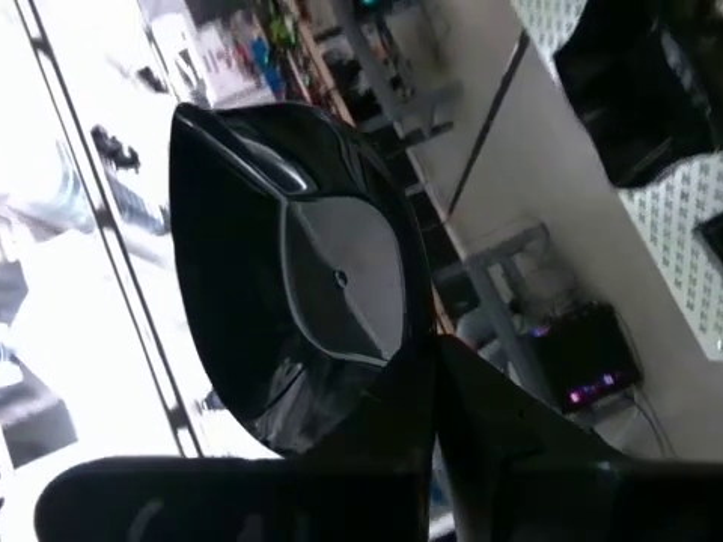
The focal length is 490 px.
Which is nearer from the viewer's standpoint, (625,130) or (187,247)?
(187,247)

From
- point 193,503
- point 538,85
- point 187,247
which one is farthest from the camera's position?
point 538,85

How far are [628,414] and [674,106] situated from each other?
10.744ft

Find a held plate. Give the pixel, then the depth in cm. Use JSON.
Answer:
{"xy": [312, 271], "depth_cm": 13.3}

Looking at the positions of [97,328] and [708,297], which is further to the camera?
[97,328]

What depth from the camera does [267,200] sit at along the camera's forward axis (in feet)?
0.444

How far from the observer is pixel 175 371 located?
9.781ft

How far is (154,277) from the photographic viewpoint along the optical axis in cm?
310.7

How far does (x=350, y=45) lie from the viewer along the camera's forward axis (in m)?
3.377

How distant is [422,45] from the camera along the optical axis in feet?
11.628

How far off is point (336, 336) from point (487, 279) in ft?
9.956

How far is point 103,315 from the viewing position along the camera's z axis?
108.57 inches

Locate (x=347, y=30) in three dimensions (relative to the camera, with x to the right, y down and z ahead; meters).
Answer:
(-0.090, -1.612, 3.289)

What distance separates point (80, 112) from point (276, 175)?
3.549 m

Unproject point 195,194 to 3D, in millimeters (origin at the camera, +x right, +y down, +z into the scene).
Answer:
(-46, -21, 138)

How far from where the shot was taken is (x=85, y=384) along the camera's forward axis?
99.99 inches

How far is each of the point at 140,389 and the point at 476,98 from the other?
2693mm

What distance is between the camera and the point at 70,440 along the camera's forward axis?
7.839ft
